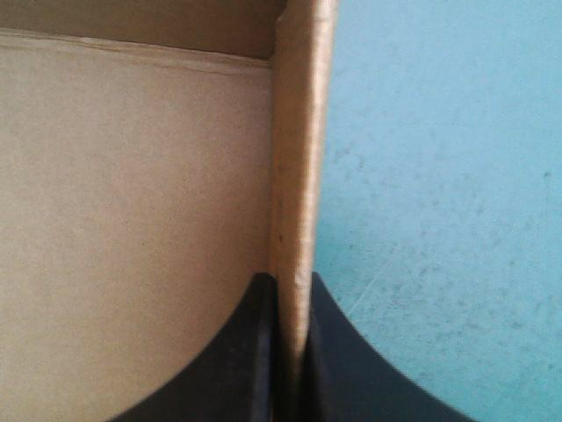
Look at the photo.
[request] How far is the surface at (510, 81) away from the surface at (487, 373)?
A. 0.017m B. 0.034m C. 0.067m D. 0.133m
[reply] D
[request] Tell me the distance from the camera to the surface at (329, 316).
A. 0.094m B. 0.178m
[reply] A
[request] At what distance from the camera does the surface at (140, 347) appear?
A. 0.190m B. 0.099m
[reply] A
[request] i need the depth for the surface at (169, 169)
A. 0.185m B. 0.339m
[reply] A
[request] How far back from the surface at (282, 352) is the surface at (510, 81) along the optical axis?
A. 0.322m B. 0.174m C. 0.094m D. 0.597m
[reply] C
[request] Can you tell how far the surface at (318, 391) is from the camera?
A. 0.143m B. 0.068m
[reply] B
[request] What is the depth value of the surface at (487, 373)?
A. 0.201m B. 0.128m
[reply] A
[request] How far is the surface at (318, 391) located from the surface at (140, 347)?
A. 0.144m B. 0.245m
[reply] A
